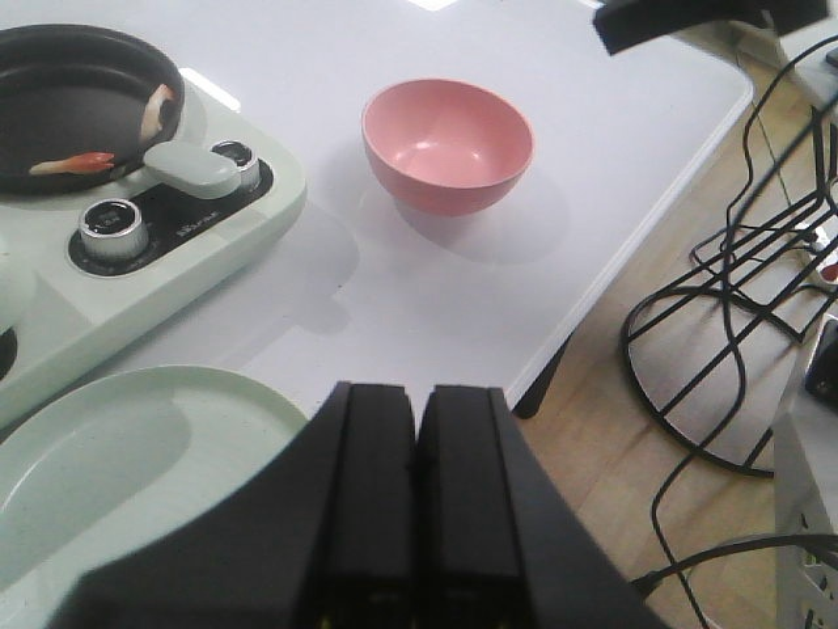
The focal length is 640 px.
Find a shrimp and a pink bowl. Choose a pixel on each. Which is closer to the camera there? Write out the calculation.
Shrimp: at (152, 125), depth ≈ 42.1 cm
Pink bowl: at (449, 147), depth ≈ 55.1 cm
Comparison: 42.1 < 55.1
Answer: shrimp
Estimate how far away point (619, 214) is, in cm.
55.2
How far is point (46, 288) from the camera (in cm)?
35.0
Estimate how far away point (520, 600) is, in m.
0.069
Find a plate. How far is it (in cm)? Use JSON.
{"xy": [135, 452], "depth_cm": 35.8}
